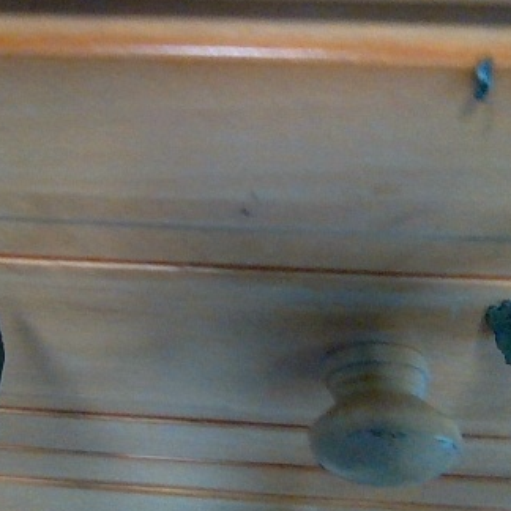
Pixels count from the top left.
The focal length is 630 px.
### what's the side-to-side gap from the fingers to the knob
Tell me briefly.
Estimate: 2.2 centimeters right.

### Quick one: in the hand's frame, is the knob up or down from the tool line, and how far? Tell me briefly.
Target offset 1.2 centimeters down.

